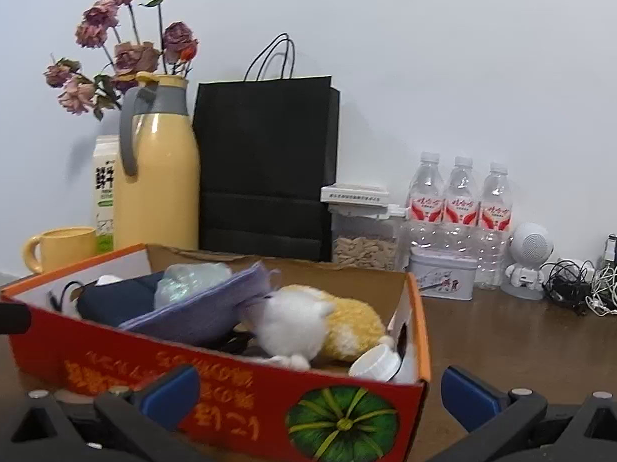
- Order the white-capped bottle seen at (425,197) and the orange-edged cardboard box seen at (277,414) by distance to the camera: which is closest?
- That would be the orange-edged cardboard box.
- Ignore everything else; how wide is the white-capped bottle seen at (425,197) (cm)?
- It measures about 5.9 centimeters.
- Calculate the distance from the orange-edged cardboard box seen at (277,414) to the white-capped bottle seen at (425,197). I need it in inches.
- About 20.0 inches apart.
